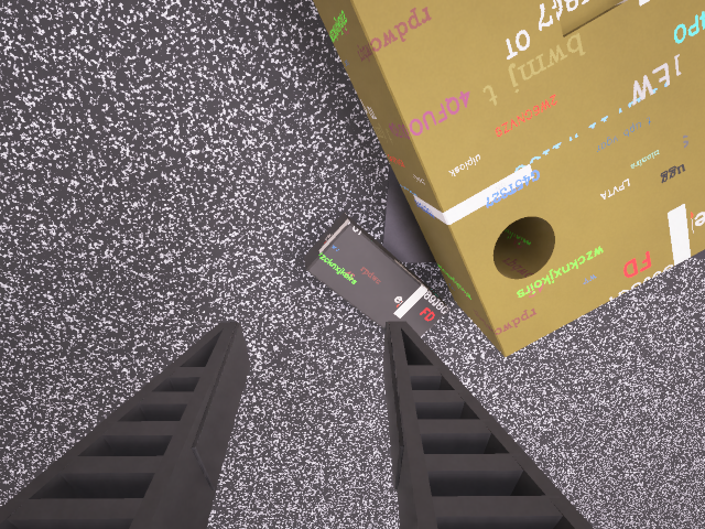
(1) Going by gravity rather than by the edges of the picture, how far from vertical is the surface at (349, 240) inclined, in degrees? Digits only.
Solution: 90
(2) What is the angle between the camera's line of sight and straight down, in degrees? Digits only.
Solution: 24
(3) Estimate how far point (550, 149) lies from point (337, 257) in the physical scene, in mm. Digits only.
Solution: 82
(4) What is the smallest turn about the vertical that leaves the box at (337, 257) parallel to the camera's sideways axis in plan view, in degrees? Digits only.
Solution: 43
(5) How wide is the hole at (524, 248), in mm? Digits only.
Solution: 23
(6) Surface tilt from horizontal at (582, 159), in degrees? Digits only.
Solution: 0
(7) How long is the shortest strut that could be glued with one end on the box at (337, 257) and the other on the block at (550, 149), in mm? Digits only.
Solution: 6
